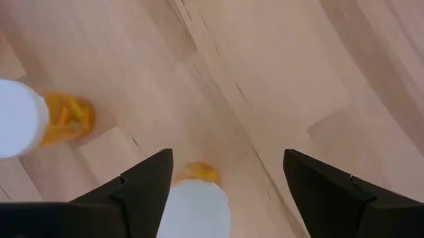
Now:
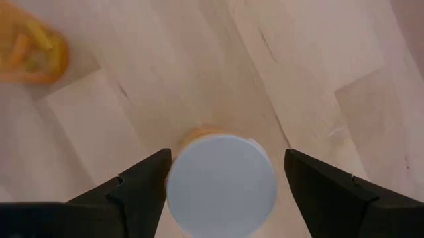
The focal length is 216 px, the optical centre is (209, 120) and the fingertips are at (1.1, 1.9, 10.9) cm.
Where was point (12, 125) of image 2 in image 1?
[59, 169]
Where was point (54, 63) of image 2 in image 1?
[85, 125]
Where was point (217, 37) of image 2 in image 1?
[203, 93]
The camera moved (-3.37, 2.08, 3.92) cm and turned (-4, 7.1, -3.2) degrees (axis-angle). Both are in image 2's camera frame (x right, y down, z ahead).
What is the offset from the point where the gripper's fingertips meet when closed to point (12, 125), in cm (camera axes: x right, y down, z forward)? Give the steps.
Same point in image 1: (59, 169)
Lens distortion: small
Without the rotation = (59, 169) rotated by (4, -7.1, 3.2) degrees = (15, 148)
Disparity in y = 148 − 125 = 23 px
Pixels from centre = 148 − 120 = 28 px
Depth = (focal length × move down − pixels from centre × move ahead) ÷ disparity = (216 × 2.08 − 28 × 3.92) ÷ 23 = (449.28 − 109.76) ÷ 23 = 339.52 ÷ 23 = 14.8 cm
Right of the camera ≈ -13.7 cm
Down from the camera ≈ 0.4 cm
Offset = (right, down, depth) − fingertips = (-13.7, 0.4, 14.8) − (1.1, 1.9, 10.9) = (-14.8, -1.5, 3.9) cm
Between the fingers? no
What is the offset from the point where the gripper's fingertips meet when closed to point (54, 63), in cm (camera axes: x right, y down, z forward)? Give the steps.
Same point in image 1: (85, 125)
Lens distortion: small
Without the rotation = (85, 125) rotated by (4, -7.1, 3.2) degrees = (47, 101)
Disparity in y = 101 − 63 = 38 px
Pixels from centre = 101 − 120 = -19 px
Depth = (focal length × move down − pixels from centre × move ahead) ÷ disparity = (216 × 2.08 − (-19) × 3.92) ÷ 38 = (449.28 − (-74.48)) ÷ 38 = 523.76 ÷ 38 = 13.8 cm
Right of the camera ≈ -10.1 cm
Down from the camera ≈ -3.7 cm
Offset = (right, down, depth) − fingertips = (-10.1, -3.7, 13.8) − (1.1, 1.9, 10.9) = (-11.2, -5.6, 2.9) cm
Between the fingers? no
